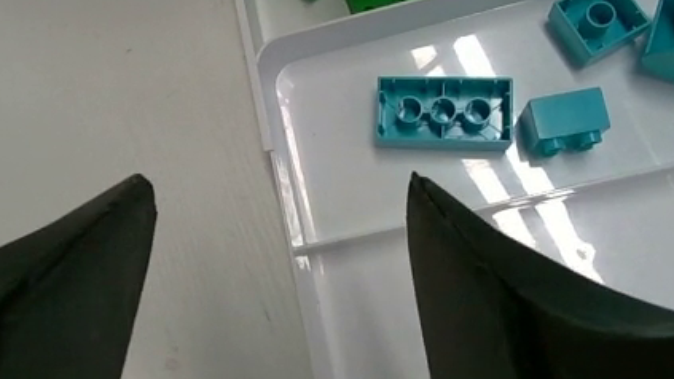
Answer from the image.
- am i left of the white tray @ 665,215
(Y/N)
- Y
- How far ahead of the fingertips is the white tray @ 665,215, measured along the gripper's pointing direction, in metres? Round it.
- The approach-axis offset between the TCP and the white tray @ 665,215 is 0.07 m.
